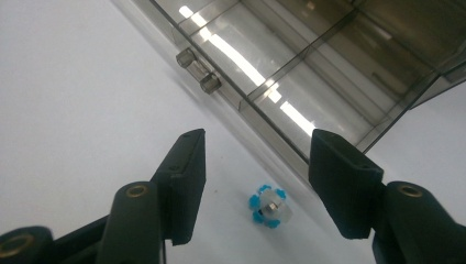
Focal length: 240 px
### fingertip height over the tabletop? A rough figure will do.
approximately 2in

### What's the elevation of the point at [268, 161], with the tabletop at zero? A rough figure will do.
approximately 0in

